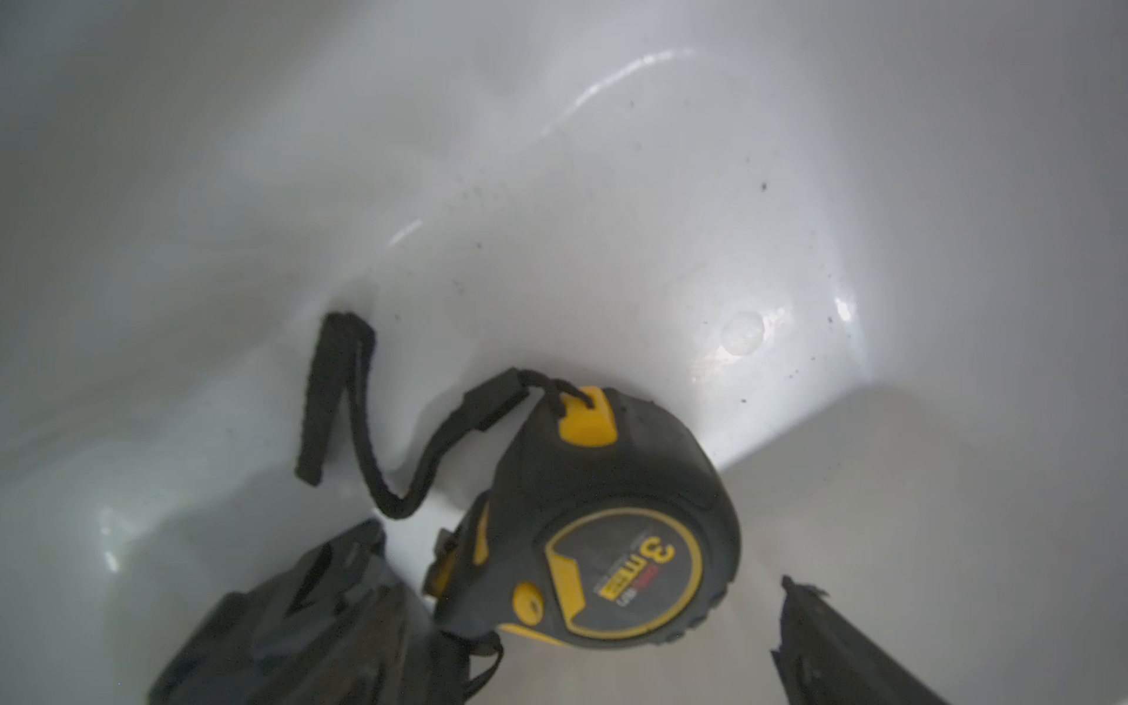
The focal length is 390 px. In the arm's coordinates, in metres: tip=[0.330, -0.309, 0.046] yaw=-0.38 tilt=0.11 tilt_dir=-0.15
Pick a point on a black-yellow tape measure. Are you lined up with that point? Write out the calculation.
Black-yellow tape measure: at (610, 536)
Going straight down, the gripper lands at: (578, 597)
Offset right in the image ≈ 0.007 m
Offset up in the image ≈ 0.022 m
Image right, in the arm's axes = (cos(yaw), sin(yaw)) = (cos(-0.38), sin(-0.38)) = (0.929, -0.371)
Image up, in the arm's axes = (-sin(yaw), cos(yaw)) = (0.371, 0.929)
Move = offset right × image right + offset up × image up = 0.007 × (0.929, -0.371) + 0.022 × (0.371, 0.929) = (0.015, 0.018) m
Target = tip + move = (0.330, -0.309) + (0.015, 0.018) = (0.345, -0.291) m
Length of the move = √(0.015² + 0.018²) = 0.023 m
Lined up (within 0.02 m)? 0.023 ≥ 0.02, so no
